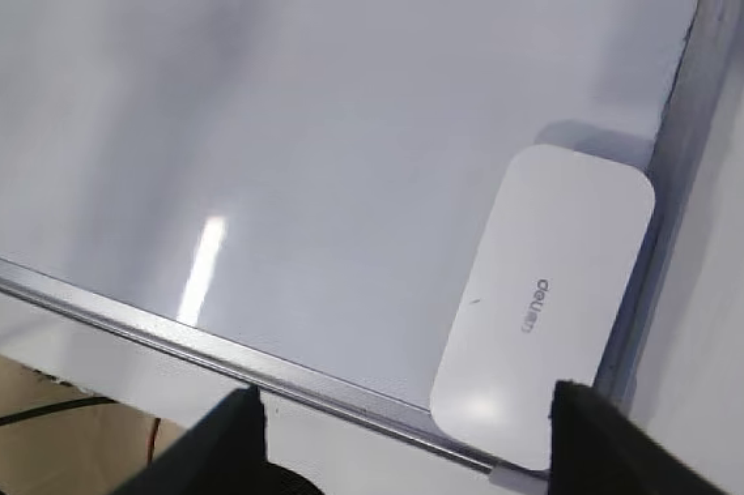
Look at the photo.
hand lined up w/ the blackboard @ (353, 157) to within 4 cm? (yes/no) yes
If you want to line up with the eraser @ (545, 306), is it a left or a right move? right
Compute the distance along the gripper's forward axis from the finger tips to the blackboard @ (353, 157). 21.8 cm or so.
How far must the jaws travel forward to reach the level of the eraser @ (545, 306)? Approx. 12.7 cm.
